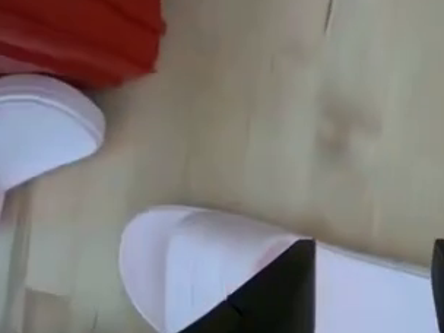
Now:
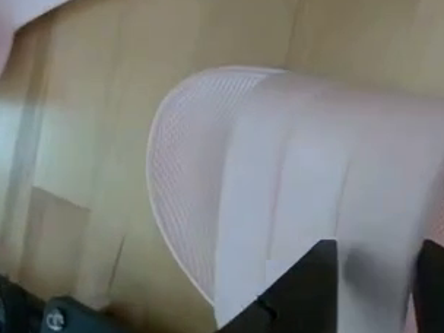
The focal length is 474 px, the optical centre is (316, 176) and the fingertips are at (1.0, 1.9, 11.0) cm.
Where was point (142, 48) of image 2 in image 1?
[96, 196]
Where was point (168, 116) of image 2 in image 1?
[130, 235]
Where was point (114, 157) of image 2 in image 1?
[84, 263]
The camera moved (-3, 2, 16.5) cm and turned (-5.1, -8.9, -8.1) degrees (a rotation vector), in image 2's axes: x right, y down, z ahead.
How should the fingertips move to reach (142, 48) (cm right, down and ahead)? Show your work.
Match in image 1: (96, 196)
Lens distortion: small
With the camera's turn undone = (96, 196) rotated by (5.1, 8.9, 8.1) degrees = (182, 129)
Shift in y = 129 - 48 = 81 px
Pixels from centre = 129 - 176 = -47 px
Depth = (focal length * move down - pixels from centre * move ahead) / shift = (474 * 2 - (-47) * 16.5) / 81 = (948 - (-775.5)) / 81 = 1723.5 / 81 = 21.3 cm
Right of the camera = (x - centre x) * depth / focal length = (142 - 316) * 21.3 / 474 = -7.8 cm
Down from the camera = (y - centre y) * depth / focal length = (48 - 176) * 21.3 / 474 = -5.8 cm
From the fingertips = (right, down, depth) - fingertips = (-7.8, -5.8, 21.3) - (1.0, 1.9, 11.0) = (-8.8, -7.7, 10.3) cm
Would the fingertips close on that exact spot? no
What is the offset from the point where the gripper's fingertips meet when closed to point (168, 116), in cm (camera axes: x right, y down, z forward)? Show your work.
Match in image 1: (130, 235)
Lens distortion: small
With the camera's turn undone = (130, 235) rotated by (5.1, 8.9, 8.1) degrees = (208, 170)
Shift in y = 170 - 116 = 54 px
Pixels from centre = 170 - 176 = -6 px
Depth = (focal length * move down - pixels from centre * move ahead) / shift = (474 * 2 - (-6) * 16.5) / 54 = (948 - (-99)) / 54 = 1047 / 54 = 19.4 cm
Right of the camera = (x - centre x) * depth / focal length = (168 - 316) * 19.4 / 474 = -6.1 cm
Down from the camera = (y - centre y) * depth / focal length = (116 - 176) * 19.4 / 474 = -2.5 cm
From the fingertips = (right, down, depth) - fingertips = (-6.1, -2.5, 19.4) - (1.0, 1.9, 11.0) = (-7.1, -4.4, 8.4) cm
Would the fingertips close on that exact spot? no
